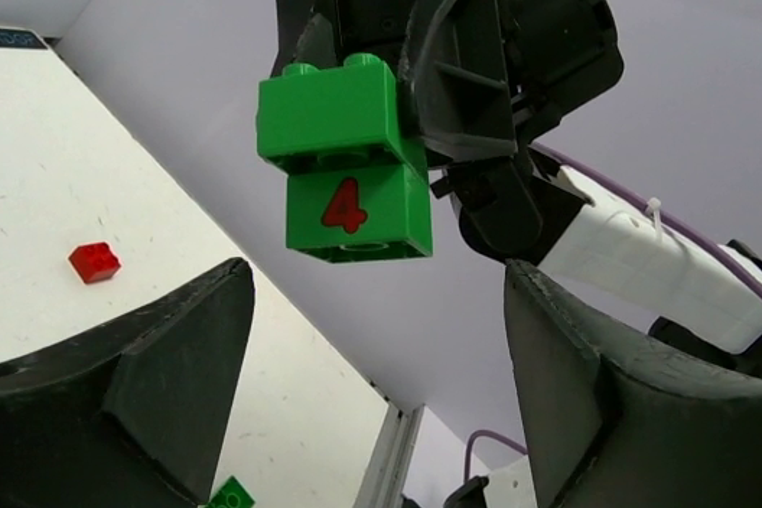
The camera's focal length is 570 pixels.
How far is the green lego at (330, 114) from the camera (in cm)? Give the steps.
Real size ~ 3.3 cm
Opposite edges: (257, 114), (396, 114)
Apparent size = 396 - 257 = 139 px
Distance from the camera = focal length * real size / apparent size = 570 * 3.3 / 139 = 13.5 cm
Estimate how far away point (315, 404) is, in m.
0.667
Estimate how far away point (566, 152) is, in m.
0.698
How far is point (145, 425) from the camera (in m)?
0.087
